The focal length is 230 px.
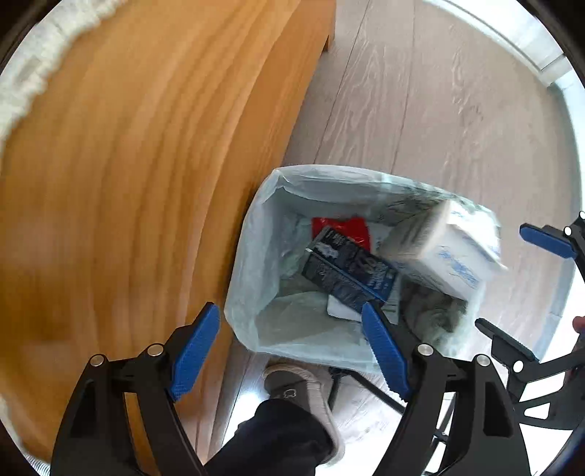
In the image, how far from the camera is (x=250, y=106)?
0.153m

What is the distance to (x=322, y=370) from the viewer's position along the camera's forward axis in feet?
1.357

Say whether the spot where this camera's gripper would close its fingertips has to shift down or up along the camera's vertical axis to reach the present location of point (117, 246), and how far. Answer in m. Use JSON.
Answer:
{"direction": "up", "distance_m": 0.035}

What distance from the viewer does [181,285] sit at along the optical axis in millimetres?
144

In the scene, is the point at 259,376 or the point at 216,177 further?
the point at 259,376

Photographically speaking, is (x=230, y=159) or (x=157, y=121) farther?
(x=230, y=159)

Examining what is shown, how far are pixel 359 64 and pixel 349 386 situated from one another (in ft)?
2.275

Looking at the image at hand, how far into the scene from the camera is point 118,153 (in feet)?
0.198

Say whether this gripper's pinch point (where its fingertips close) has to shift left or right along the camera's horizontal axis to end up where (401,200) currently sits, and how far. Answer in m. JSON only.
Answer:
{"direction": "right", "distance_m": 0.116}

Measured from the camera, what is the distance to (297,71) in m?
0.224

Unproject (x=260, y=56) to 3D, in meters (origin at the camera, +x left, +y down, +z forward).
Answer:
(0.022, -0.145, 0.126)

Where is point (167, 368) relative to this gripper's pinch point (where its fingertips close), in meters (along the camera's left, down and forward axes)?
(0.045, 0.011, -0.065)

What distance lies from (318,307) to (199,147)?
261 mm

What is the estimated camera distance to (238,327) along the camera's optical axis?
0.204m

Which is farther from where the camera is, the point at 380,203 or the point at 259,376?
the point at 259,376

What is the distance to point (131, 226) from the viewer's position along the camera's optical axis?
8.2 cm

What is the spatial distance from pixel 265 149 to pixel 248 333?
0.638 feet

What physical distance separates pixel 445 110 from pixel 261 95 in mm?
419

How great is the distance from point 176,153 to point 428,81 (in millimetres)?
530

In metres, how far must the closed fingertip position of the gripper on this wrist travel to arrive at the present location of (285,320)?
0.143

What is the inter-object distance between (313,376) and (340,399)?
0.371 ft

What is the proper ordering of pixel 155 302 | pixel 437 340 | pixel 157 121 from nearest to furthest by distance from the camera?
1. pixel 157 121
2. pixel 155 302
3. pixel 437 340

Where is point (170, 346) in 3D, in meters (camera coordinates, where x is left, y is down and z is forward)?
(0.047, 0.040, 0.074)

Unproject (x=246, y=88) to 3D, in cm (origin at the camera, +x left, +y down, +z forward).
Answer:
(3.1, -11.4, 13.2)

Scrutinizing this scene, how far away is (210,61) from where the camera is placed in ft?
0.270

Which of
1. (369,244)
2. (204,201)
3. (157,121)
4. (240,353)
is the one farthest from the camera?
(240,353)

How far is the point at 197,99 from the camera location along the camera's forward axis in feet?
0.298
